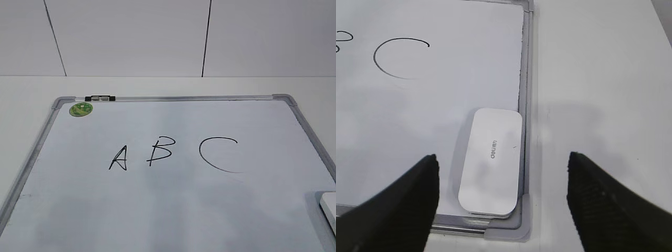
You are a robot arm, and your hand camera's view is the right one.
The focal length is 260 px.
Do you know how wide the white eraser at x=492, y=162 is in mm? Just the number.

60

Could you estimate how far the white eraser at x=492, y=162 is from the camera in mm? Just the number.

283

